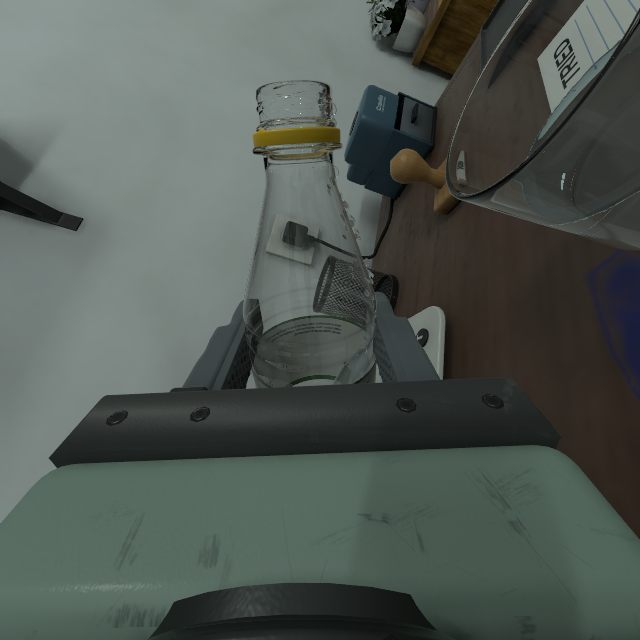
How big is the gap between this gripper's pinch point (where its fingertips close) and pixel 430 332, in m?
0.132

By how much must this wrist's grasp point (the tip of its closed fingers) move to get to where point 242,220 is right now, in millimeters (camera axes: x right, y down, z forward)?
(-135, -173, 353)

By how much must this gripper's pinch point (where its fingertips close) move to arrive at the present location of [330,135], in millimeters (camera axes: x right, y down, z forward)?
(7, -52, -74)

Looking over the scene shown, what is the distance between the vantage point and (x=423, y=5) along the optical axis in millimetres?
780

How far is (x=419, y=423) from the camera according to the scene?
0.065 m

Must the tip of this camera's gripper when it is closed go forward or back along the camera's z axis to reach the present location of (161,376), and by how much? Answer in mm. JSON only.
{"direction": "forward", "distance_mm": 246}

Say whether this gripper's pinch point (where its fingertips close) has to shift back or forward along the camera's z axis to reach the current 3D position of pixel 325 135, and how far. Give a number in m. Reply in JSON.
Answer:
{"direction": "back", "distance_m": 0.075}

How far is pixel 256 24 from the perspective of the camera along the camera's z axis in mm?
683

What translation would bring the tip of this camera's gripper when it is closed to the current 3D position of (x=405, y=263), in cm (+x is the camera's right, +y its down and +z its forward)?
(11.8, -7.1, 22.2)

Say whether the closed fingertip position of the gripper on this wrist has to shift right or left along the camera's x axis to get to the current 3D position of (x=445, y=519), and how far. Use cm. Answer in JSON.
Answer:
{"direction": "right", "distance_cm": 2.4}

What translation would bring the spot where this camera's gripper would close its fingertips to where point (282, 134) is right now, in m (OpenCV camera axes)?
(-0.007, -0.050, -0.078)

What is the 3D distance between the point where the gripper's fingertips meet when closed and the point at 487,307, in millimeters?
140

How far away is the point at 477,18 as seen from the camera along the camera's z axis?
68.3cm

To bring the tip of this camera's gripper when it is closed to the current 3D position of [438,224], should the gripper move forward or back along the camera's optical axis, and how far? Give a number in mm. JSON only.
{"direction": "forward", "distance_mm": 162}

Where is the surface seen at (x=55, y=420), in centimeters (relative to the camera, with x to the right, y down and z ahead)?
(-33.6, 12.8, 36.6)

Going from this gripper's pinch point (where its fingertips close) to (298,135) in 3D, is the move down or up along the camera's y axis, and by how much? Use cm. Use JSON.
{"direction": "up", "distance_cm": 5.0}

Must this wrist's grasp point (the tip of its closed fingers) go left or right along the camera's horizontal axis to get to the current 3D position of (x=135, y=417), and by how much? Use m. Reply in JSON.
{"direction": "left", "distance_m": 0.042}

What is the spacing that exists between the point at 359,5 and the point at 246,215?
2.605ft

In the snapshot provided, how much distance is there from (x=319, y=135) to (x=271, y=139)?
1.5 centimetres
